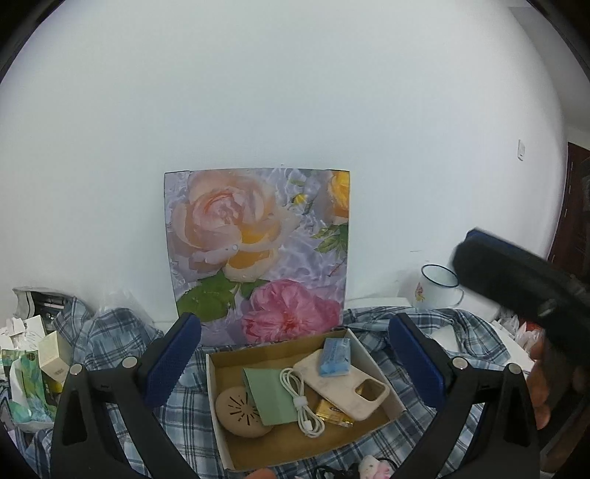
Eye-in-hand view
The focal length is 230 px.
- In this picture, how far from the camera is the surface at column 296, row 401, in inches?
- About 10.1 inches.
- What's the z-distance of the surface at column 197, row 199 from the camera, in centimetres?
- About 30.7 centimetres.
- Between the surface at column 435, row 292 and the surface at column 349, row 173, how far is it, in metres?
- About 0.317 metres.
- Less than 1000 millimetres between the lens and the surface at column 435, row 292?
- Yes.
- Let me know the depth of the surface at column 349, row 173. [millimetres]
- About 356 millimetres.
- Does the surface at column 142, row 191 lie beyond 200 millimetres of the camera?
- Yes.
